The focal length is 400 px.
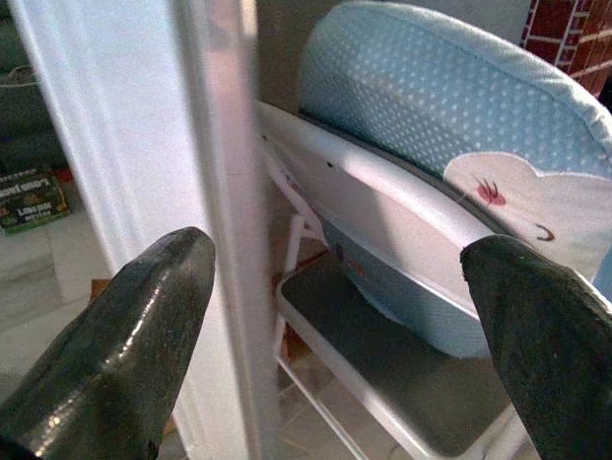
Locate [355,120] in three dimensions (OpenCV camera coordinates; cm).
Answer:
(3.9, -8.5, 31.0)

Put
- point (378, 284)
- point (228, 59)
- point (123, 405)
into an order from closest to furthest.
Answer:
point (123, 405) < point (228, 59) < point (378, 284)

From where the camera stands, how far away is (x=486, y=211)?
0.853 ft

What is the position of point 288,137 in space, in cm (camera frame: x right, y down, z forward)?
(-1.6, -8.3, 35.6)

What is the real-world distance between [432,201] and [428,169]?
0.026 metres

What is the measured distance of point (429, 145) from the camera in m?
0.267

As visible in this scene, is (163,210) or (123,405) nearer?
(123,405)

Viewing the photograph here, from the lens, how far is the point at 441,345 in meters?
0.567

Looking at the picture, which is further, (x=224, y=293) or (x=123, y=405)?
(x=224, y=293)

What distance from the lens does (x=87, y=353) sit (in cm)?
5.8

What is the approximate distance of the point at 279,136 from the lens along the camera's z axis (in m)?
0.372

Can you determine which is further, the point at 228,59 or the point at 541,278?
the point at 228,59

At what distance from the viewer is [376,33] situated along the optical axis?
10.70 inches

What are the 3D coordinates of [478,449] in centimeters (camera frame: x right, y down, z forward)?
(20.9, 26.6, 47.9)

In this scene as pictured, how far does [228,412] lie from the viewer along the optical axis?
46.4 cm

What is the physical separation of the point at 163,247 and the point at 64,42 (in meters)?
0.198

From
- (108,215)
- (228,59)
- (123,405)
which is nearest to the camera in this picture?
(123,405)

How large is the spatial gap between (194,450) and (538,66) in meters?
0.555

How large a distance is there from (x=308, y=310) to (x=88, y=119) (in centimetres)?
48.6

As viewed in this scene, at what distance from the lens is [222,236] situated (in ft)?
0.917

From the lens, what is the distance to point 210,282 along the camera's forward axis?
0.100 m

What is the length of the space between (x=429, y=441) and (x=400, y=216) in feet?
1.082

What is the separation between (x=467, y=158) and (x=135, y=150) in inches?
8.43
